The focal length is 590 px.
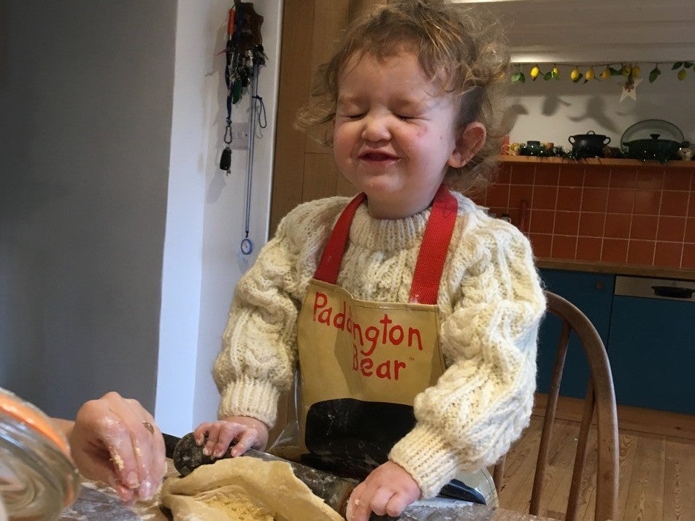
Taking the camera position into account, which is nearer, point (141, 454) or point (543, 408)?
point (141, 454)

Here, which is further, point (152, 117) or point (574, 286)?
point (574, 286)

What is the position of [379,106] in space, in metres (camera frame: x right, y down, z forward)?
(0.04, -0.18, 0.68)

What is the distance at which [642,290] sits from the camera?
2.98 meters

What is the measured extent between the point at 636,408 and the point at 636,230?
3.53 feet

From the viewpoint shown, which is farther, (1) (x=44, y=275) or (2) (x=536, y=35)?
(2) (x=536, y=35)

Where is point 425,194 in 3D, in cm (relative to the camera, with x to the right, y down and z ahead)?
(10, -8, 73)

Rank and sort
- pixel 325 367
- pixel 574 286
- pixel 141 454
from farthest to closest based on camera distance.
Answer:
1. pixel 574 286
2. pixel 325 367
3. pixel 141 454

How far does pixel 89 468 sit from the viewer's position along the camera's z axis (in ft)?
1.38

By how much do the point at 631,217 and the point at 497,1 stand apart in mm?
1616

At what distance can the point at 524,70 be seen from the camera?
369 cm

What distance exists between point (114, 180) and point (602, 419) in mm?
1495

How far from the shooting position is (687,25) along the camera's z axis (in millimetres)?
2867

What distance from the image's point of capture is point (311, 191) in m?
1.80

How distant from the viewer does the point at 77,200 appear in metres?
1.81

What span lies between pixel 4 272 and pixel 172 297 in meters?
0.64

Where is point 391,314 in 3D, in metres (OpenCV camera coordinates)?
(0.05, 0.06, 0.68)

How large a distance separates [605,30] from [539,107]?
741 millimetres

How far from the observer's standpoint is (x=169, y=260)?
5.71 feet

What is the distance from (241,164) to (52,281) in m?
0.71

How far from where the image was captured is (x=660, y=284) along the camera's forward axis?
2951 millimetres

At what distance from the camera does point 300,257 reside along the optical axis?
2.55 ft

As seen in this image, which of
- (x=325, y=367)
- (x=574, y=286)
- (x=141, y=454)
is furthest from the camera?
(x=574, y=286)
